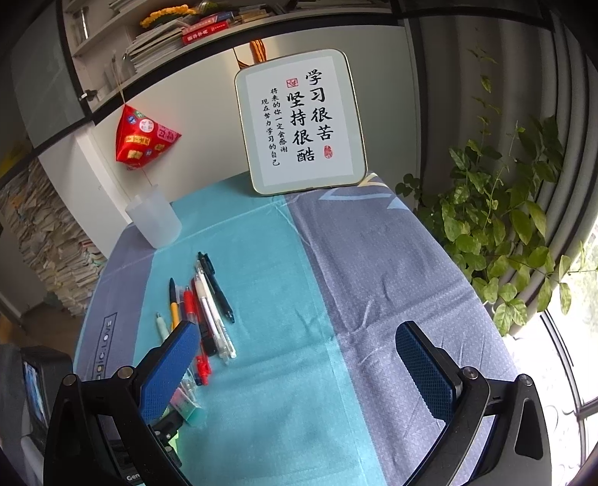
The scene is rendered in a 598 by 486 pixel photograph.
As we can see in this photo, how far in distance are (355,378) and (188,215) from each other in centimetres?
40.5

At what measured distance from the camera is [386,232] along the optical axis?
27.4 cm

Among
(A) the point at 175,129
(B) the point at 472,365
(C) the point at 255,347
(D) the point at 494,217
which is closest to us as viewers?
(B) the point at 472,365

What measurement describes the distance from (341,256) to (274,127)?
9.41 inches

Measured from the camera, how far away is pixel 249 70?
0.319 metres

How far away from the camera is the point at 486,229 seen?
1.298 ft

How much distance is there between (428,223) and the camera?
52.3 centimetres

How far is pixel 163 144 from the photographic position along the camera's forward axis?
0.541m

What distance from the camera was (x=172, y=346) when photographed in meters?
0.079

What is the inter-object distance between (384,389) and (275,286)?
0.510ft

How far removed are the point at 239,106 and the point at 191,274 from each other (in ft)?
0.939

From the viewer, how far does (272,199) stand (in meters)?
0.386

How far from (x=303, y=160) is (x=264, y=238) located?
0.143 m

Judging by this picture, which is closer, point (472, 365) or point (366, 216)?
point (472, 365)

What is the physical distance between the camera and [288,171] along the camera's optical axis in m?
0.372

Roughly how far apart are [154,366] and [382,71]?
80.8 cm

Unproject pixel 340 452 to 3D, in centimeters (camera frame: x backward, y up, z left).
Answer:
(-12.2, -15.6, -3.2)

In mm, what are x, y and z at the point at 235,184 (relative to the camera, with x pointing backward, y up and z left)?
(-467, 123, 132)

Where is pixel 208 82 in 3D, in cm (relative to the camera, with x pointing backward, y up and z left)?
(-50.1, 44.7, 24.5)

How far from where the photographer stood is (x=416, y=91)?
23.30 inches

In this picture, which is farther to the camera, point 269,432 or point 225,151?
point 225,151

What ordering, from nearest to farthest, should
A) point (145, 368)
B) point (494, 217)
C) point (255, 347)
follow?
1. point (145, 368)
2. point (255, 347)
3. point (494, 217)

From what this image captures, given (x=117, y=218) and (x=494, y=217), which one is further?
(x=117, y=218)
